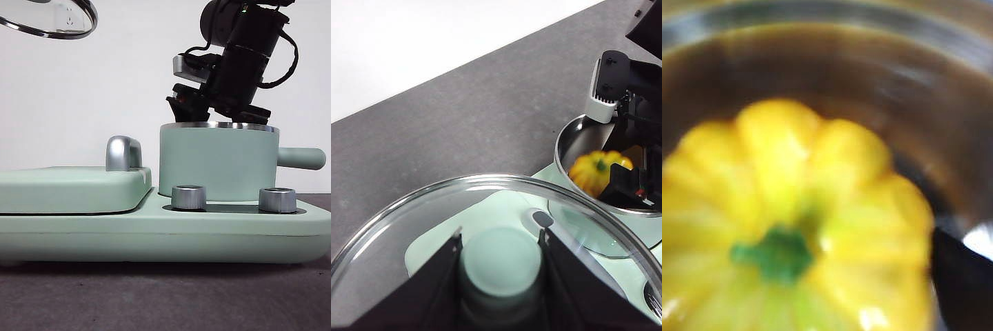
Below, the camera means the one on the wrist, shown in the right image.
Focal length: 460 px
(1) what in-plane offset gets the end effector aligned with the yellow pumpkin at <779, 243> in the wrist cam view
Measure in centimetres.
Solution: left 0.1 centimetres, up 2.0 centimetres
